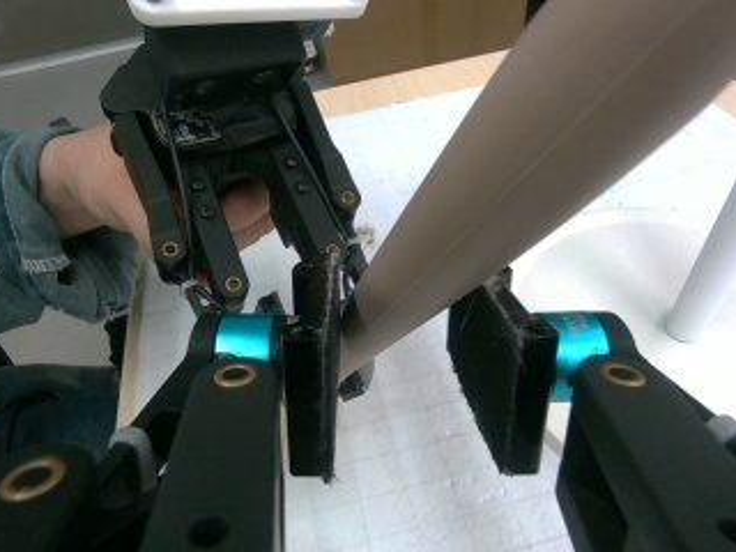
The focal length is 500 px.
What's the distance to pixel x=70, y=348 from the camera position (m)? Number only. 1.174
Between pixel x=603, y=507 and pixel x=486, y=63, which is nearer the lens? pixel x=603, y=507
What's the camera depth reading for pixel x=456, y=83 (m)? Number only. 0.545
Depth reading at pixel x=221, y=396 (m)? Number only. 0.061
